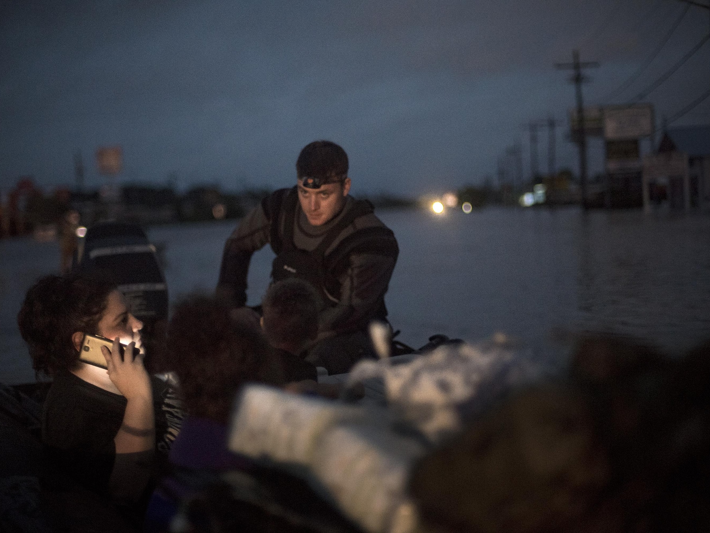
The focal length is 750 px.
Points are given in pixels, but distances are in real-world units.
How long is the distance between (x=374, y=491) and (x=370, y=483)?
1cm

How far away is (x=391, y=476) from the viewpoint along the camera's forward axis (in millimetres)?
1233

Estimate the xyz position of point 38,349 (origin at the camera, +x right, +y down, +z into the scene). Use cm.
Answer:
(-125, 33, 295)

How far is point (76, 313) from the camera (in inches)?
116

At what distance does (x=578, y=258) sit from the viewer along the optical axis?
60.5 ft

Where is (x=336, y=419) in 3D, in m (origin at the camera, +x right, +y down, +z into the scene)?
(-0.03, 0.28, 1.38)

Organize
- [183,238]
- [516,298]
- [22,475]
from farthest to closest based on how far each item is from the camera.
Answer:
[183,238] > [516,298] > [22,475]

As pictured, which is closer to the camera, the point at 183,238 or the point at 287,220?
the point at 287,220

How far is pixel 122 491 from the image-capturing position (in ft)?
9.29

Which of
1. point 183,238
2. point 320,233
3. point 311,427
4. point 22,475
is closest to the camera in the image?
point 311,427

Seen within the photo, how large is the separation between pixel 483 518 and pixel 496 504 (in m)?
0.03

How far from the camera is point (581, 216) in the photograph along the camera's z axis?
50919 mm

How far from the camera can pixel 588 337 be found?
1.27 metres

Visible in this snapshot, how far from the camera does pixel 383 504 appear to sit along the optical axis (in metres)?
1.25

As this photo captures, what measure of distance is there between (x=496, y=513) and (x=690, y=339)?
661 millimetres

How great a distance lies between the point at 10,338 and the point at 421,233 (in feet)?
112

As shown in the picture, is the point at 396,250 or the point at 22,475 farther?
the point at 396,250

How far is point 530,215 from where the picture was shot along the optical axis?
66.8 metres

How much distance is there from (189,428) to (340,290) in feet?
8.39

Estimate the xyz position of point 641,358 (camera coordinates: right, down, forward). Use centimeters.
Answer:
(46, 15, 120)

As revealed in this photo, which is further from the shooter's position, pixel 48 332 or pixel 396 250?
pixel 396 250

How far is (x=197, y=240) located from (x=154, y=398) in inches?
1658

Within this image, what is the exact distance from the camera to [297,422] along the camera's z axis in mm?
1418
